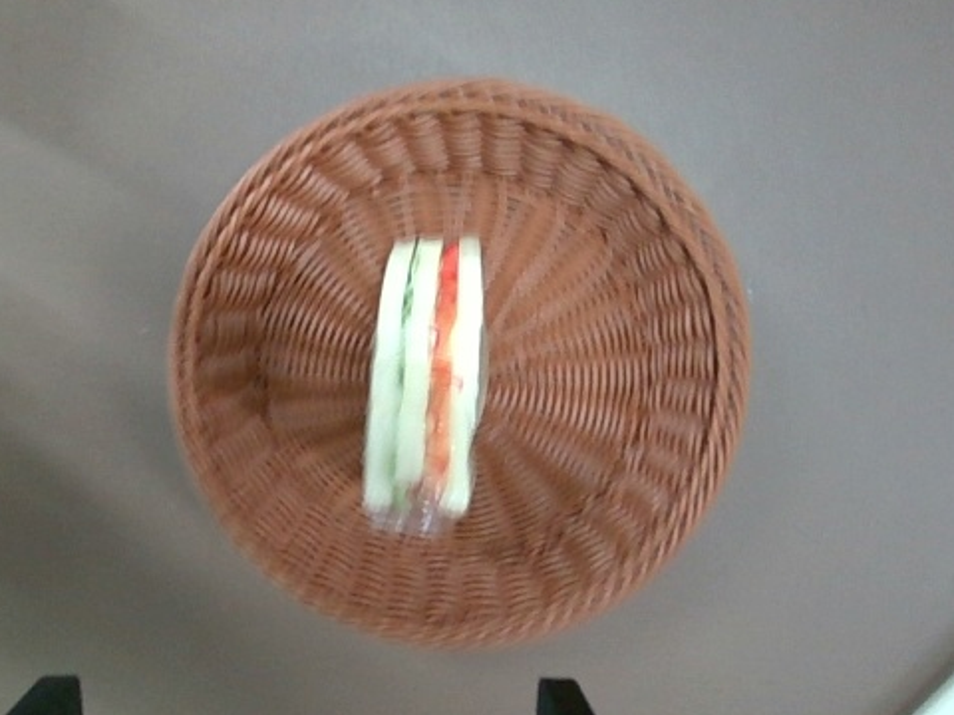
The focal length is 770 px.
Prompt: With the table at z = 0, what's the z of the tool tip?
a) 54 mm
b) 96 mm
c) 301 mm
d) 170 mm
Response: c)

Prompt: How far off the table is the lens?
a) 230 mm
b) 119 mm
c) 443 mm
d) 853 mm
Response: c)

